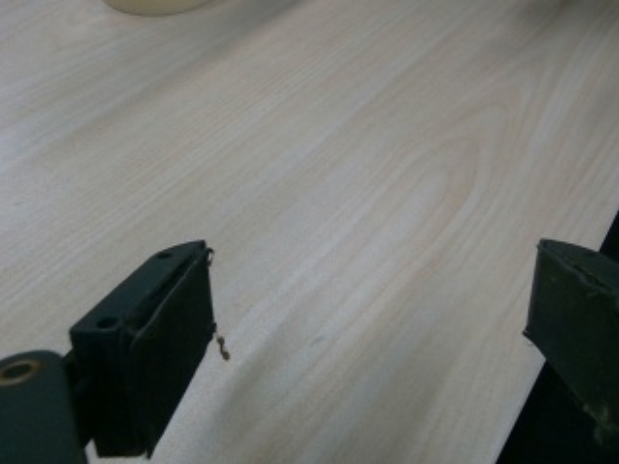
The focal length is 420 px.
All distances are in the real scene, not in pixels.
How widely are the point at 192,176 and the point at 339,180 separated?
56 millimetres

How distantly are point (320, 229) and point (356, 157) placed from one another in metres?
0.038

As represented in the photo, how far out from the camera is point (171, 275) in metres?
0.079

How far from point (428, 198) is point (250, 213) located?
67 mm

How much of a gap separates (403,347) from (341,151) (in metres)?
0.082

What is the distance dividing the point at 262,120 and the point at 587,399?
0.494 ft

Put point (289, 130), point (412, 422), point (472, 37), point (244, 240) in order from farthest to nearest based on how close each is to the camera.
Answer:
point (472, 37)
point (289, 130)
point (244, 240)
point (412, 422)

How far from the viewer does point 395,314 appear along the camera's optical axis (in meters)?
0.133

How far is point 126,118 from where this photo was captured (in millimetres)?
181

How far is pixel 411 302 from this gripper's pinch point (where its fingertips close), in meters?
0.031

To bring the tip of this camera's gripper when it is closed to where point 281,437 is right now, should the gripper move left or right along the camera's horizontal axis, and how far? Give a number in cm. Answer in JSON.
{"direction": "left", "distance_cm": 2.5}

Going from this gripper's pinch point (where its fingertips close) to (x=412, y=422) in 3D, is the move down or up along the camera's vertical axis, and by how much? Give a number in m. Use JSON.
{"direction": "down", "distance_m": 0.046}

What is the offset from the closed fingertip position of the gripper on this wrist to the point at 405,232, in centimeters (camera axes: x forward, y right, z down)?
(3.7, 1.7, -0.7)

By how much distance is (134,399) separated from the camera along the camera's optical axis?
0.065 m

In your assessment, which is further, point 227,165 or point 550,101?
point 550,101

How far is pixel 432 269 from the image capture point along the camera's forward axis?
14.1cm

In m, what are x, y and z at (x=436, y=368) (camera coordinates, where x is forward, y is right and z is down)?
(0.123, 0.038, 0.041)

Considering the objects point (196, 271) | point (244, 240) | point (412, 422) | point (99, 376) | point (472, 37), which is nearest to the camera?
point (99, 376)

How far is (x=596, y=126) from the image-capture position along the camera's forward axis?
179 millimetres

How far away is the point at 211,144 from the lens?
0.568 ft

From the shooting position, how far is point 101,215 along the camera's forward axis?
0.154m

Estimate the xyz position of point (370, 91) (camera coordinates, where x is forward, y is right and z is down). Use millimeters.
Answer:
(191, 28, -64)

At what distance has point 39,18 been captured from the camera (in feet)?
0.719

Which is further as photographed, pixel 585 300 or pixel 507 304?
pixel 507 304

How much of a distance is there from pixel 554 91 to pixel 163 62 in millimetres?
186

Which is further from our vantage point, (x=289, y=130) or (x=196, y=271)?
(x=289, y=130)

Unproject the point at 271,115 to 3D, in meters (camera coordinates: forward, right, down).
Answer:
(0.182, -0.016, -0.050)
